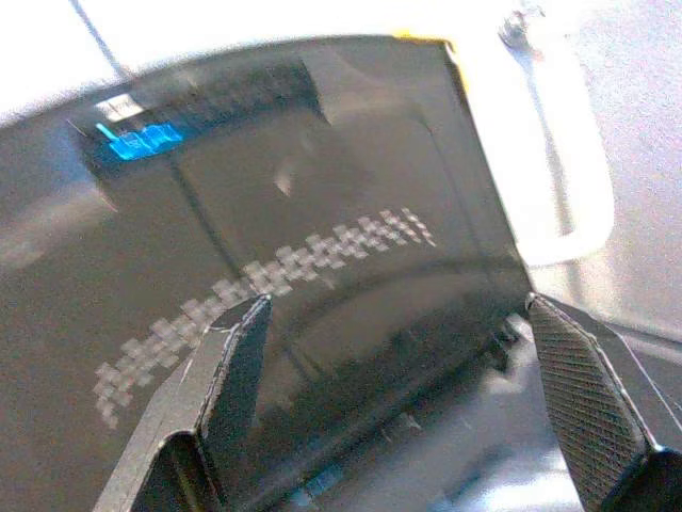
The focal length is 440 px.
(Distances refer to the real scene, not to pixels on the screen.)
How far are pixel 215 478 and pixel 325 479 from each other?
296 mm

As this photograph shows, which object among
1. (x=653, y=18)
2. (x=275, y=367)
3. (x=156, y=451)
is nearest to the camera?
(x=156, y=451)

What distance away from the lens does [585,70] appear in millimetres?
624

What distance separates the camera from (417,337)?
0.370m

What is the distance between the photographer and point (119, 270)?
27.4cm

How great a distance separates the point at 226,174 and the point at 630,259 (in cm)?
66.8

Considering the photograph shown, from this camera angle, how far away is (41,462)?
0.259 metres

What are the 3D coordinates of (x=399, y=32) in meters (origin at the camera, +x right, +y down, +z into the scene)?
(0.043, -0.174, 0.338)

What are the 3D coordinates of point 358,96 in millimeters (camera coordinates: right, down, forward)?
(11, -120, 330)

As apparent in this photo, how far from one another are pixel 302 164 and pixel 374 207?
0.067 metres

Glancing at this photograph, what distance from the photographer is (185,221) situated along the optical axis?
28.9cm

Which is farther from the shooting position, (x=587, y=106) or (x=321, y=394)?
(x=587, y=106)

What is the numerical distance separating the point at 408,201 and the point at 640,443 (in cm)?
30.1

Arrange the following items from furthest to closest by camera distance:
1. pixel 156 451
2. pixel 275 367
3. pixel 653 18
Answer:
pixel 653 18 → pixel 275 367 → pixel 156 451

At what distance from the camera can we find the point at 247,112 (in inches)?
11.80

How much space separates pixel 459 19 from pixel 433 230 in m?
0.327

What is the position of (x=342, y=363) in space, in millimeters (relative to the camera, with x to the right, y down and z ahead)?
(-2, 85, 344)

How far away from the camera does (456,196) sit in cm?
37.5

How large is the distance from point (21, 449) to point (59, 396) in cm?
3.4

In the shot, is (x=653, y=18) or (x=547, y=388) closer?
(x=547, y=388)

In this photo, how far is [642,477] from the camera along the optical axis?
0.068 m

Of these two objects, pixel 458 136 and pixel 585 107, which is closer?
pixel 458 136

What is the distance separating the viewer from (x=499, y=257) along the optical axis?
0.396 meters
